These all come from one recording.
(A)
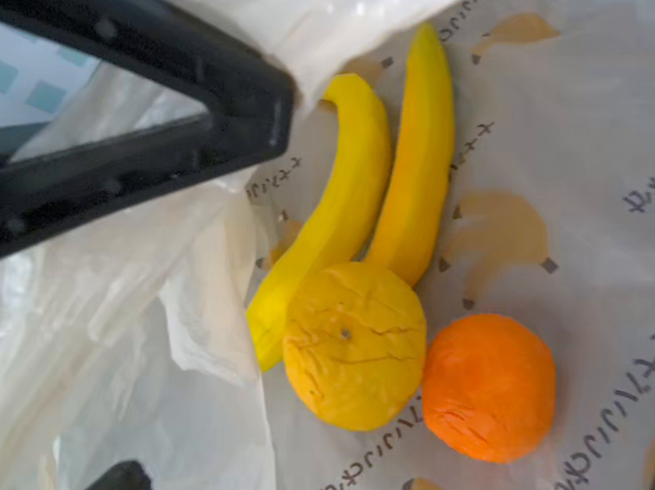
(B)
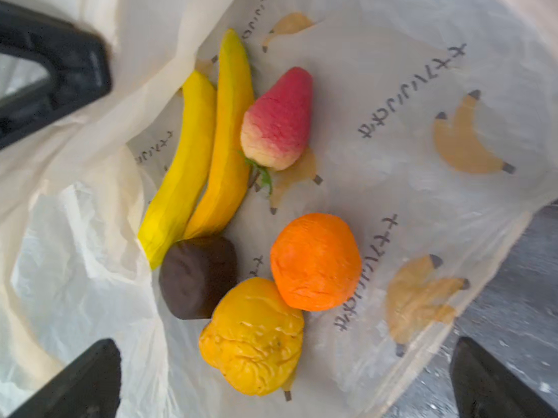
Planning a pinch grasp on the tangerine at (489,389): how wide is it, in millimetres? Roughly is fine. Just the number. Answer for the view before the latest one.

59

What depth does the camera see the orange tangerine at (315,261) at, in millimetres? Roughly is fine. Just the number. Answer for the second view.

211

